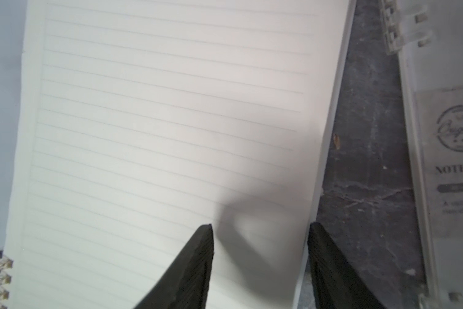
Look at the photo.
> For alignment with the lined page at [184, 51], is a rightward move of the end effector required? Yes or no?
no
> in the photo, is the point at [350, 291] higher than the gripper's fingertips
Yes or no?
no
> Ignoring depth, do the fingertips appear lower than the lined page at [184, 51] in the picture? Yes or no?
yes
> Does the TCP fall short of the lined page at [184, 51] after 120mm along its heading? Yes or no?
no
